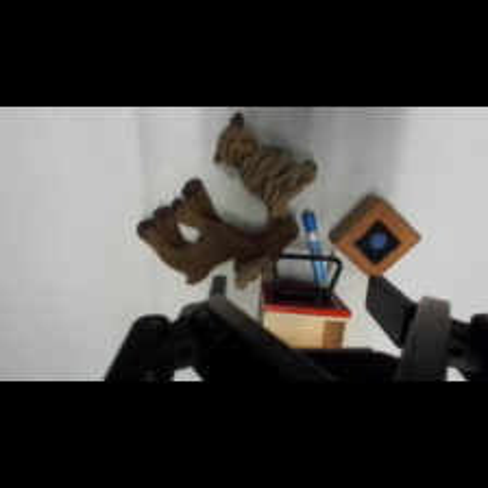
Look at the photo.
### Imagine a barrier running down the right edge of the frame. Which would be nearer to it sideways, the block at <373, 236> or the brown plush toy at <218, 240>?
the block

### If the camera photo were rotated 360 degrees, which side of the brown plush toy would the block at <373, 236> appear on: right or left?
right

